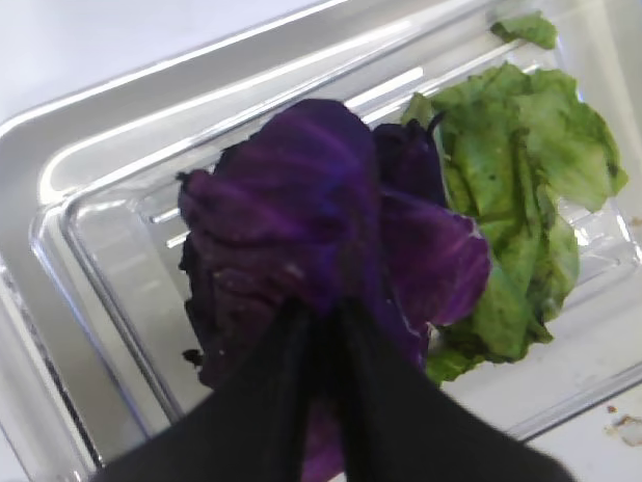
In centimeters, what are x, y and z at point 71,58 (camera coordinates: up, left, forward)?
(6.6, 9.0, 18.2)

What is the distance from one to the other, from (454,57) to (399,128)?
4.4 centimetres

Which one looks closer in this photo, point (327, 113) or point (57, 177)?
point (327, 113)

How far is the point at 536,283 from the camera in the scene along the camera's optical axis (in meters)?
0.202

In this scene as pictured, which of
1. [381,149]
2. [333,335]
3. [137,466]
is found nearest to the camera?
[137,466]

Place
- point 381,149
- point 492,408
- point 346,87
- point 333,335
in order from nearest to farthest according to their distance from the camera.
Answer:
point 333,335 < point 381,149 < point 346,87 < point 492,408

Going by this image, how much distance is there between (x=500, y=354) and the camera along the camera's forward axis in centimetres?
19.1

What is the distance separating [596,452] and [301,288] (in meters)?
0.191

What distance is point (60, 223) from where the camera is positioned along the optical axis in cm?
19.1

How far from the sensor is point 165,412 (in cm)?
20.8

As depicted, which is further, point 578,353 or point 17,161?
point 578,353

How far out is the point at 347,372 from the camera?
9.3 centimetres

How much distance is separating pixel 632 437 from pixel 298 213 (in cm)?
20.7

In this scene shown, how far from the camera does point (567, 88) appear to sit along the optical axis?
0.198 metres

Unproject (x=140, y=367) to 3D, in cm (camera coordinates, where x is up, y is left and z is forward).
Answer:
(-4.9, 7.1, 20.3)

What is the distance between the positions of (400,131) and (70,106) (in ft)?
0.390

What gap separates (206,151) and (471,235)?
0.102 m

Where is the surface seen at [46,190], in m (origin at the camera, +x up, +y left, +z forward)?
(0.019, 0.102, 0.190)

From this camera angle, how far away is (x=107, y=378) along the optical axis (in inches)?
7.97

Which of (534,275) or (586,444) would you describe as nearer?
(534,275)

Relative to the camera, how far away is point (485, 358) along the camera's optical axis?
200 millimetres

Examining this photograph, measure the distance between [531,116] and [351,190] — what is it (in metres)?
0.112

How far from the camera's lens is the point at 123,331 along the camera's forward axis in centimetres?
20.0
